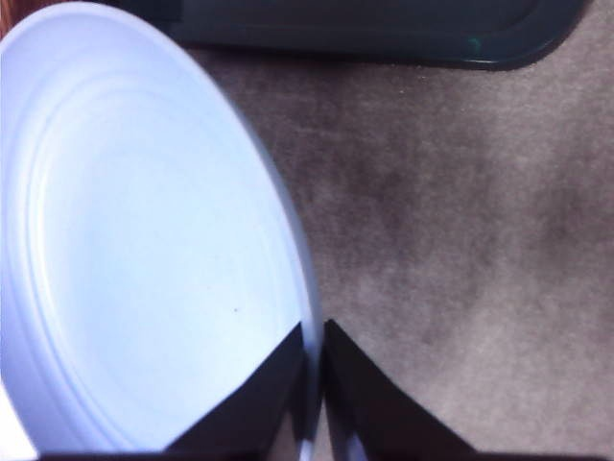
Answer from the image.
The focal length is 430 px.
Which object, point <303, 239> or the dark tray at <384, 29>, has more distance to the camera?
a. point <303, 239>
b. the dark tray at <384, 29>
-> b
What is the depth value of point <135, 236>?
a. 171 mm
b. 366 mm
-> a
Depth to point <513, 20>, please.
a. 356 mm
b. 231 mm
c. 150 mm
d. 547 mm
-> c
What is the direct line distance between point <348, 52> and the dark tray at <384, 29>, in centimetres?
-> 1.6 cm.
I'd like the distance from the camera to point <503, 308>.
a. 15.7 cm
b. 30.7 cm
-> a
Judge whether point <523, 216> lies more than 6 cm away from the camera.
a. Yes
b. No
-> a
